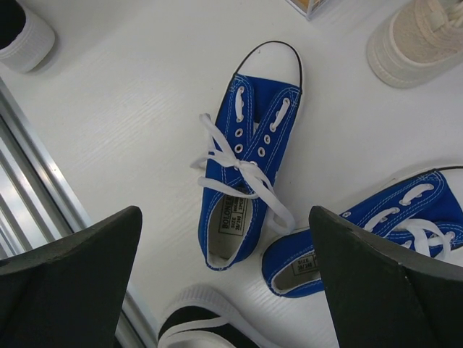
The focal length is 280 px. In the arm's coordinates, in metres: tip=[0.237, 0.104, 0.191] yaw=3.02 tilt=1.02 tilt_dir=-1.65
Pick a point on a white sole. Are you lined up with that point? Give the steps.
White sole: pixel (201, 295)
Spot straight below the gripper: (236, 216)
Gap right in the picture ≈ -0.037 m
Gap up in the picture ≈ -0.083 m
Picture right, in the arm's axes = (cos(yaw), sin(yaw)) = (cos(3.02), sin(3.02)) = (-0.993, 0.121)
Picture up, in the arm's axes = (-sin(yaw), cos(yaw)) = (-0.121, -0.993)
Move = gap right × picture right + gap up × picture up = -0.037 × (-0.993, 0.121) + (-0.083) × (-0.121, -0.993) = (0.047, 0.078) m
New position = tip + move = (0.237, 0.104) + (0.047, 0.078) = (0.284, 0.182) m
Distance to move = √(0.047² + 0.078²) = 0.091 m
Lined up (within 0.02 m)? 0.091 ≥ 0.02, so no
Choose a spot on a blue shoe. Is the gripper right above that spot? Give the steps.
Blue shoe: pixel (249, 132)
Spot straight below the gripper: (236, 216)
Gap right in the picture ≈ 0.014 m
Gap up in the picture ≈ 0.083 m
Picture right, in the arm's axes = (cos(yaw), sin(yaw)) = (cos(3.02), sin(3.02)) = (-0.993, 0.121)
Picture up, in the arm's axes = (-sin(yaw), cos(yaw)) = (-0.121, -0.993)
Move = gap right × picture right + gap up × picture up = 0.014 × (-0.993, 0.121) + 0.083 × (-0.121, -0.993) = (-0.024, -0.081) m
New position = tip + move = (0.237, 0.104) + (-0.024, -0.081) = (0.213, 0.023) m
Distance to move = √((-0.024)² + (-0.081)²) = 0.084 m
Lined up (within 0.02 m)? 0.084 ≥ 0.02, so no
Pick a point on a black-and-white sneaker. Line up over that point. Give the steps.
Black-and-white sneaker: pixel (203, 320)
Spot straight below the gripper: (236, 216)
Gap right in the picture ≈ -0.029 m
Gap up in the picture ≈ -0.095 m
Picture right, in the arm's axes = (cos(yaw), sin(yaw)) = (cos(3.02), sin(3.02)) = (-0.993, 0.121)
Picture up, in the arm's axes = (-sin(yaw), cos(yaw)) = (-0.121, -0.993)
Move = gap right × picture right + gap up × picture up = -0.029 × (-0.993, 0.121) + (-0.095) × (-0.121, -0.993) = (0.040, 0.091) m
New position = tip + move = (0.237, 0.104) + (0.040, 0.091) = (0.277, 0.195) m
Distance to move = √(0.040² + 0.091²) = 0.099 m
Already lined up (within 0.02 m)? 0.099 ≥ 0.02, so no
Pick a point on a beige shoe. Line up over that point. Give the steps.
Beige shoe: pixel (417, 45)
Spot straight below the gripper: (236, 216)
Gap right in the picture ≈ 0.176 m
Gap up in the picture ≈ 0.166 m
Picture right, in the arm's axes = (cos(yaw), sin(yaw)) = (cos(3.02), sin(3.02)) = (-0.993, 0.121)
Picture up, in the arm's axes = (-sin(yaw), cos(yaw)) = (-0.121, -0.993)
Move = gap right × picture right + gap up × picture up = 0.176 × (-0.993, 0.121) + 0.166 × (-0.121, -0.993) = (-0.195, -0.144) m
New position = tip + move = (0.237, 0.104) + (-0.195, -0.144) = (0.042, -0.040) m
Distance to move = √((-0.195)² + (-0.144)²) = 0.242 m
Already lined up (within 0.02 m)? 0.242 ≥ 0.02, so no
